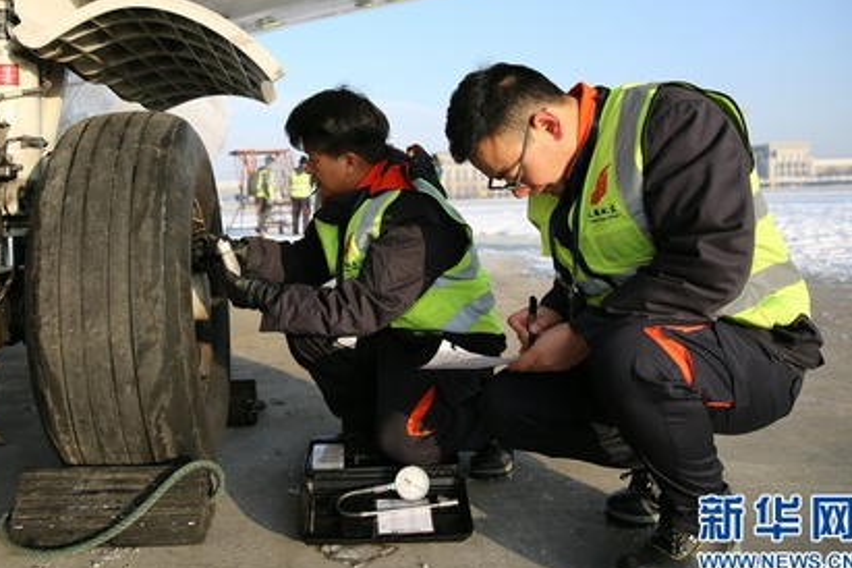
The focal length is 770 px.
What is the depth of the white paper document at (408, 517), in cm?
183.9
